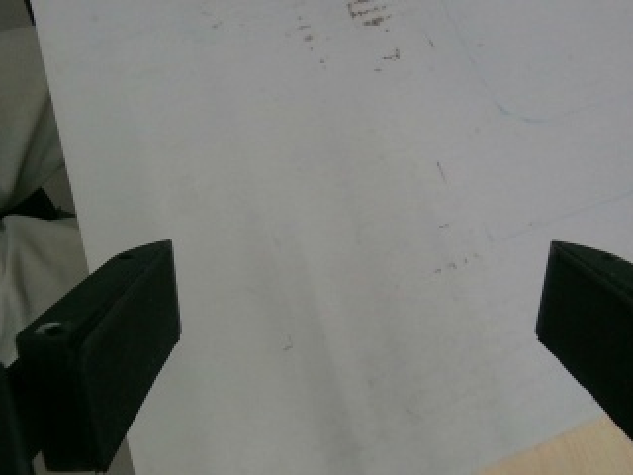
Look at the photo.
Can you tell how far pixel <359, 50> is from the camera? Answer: Around 31.9 centimeters.
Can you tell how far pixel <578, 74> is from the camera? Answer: Around 33.2 centimeters.
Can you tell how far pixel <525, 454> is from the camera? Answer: Around 25.0 centimeters.
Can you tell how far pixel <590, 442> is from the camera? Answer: Around 25.5 centimeters.
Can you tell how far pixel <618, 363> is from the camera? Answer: Around 7.4 centimeters.
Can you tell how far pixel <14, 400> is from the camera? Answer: Around 6.2 centimeters.
